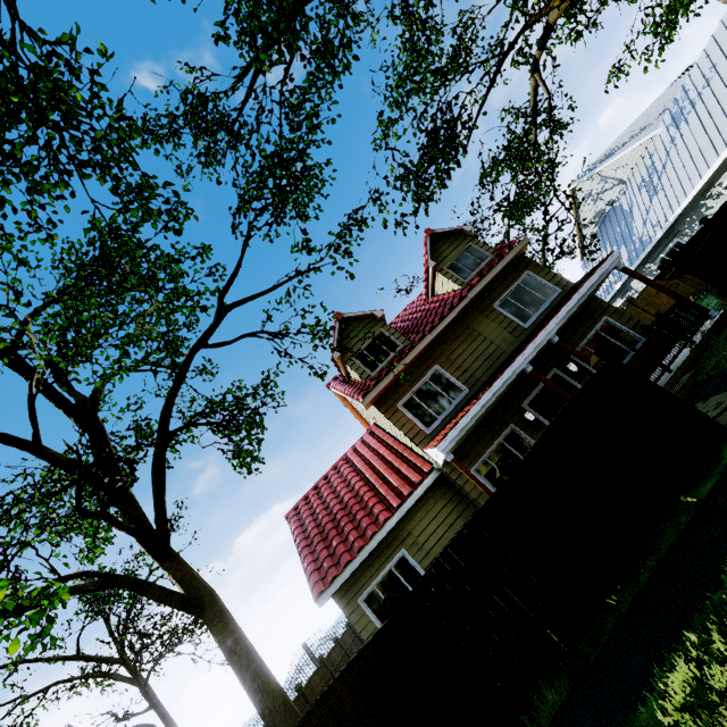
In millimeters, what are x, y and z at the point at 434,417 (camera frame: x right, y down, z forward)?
(2292, 1742, 11734)

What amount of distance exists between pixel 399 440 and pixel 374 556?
4.14 metres

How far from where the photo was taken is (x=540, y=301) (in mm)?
12797

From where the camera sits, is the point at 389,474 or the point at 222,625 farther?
the point at 389,474

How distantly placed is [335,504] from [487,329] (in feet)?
27.1

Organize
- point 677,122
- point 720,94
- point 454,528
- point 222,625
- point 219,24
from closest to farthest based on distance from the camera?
point 219,24 < point 222,625 < point 454,528 < point 720,94 < point 677,122

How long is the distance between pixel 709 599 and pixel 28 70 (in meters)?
11.9

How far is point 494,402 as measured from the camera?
34.1 ft

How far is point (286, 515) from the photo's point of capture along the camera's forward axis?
14.8m

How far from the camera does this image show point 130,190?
24.7 ft

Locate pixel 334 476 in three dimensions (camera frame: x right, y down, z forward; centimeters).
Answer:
(-117, 455, 1463)

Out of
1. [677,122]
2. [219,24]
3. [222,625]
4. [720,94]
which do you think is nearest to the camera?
[219,24]

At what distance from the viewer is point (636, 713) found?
346 cm

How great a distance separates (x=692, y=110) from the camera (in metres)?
16.4

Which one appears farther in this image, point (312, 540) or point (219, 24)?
point (312, 540)

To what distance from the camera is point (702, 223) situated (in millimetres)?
13930

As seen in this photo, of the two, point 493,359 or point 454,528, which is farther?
point 493,359

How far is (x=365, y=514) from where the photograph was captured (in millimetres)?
11812

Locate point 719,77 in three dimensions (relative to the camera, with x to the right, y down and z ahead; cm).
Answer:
(1456, -1168, 1486)

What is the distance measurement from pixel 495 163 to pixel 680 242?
1151cm

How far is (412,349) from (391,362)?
37.0 inches

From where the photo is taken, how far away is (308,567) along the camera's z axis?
11602 mm

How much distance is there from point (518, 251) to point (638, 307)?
10.3 metres
